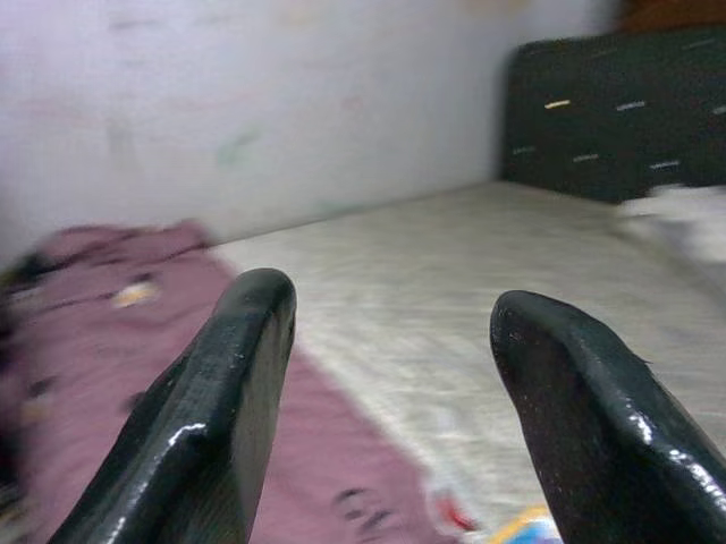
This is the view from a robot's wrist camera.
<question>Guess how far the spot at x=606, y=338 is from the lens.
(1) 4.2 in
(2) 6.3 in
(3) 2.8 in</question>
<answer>(3) 2.8 in</answer>
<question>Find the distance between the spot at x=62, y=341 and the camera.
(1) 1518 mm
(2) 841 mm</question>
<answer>(2) 841 mm</answer>
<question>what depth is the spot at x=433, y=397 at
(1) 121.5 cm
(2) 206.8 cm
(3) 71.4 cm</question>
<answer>(3) 71.4 cm</answer>
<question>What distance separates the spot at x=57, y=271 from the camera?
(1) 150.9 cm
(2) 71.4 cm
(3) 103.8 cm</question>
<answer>(3) 103.8 cm</answer>
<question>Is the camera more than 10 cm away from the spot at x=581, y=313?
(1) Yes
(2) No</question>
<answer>(2) No</answer>
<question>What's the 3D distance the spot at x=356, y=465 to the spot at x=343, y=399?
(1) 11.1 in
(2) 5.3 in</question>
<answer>(2) 5.3 in</answer>
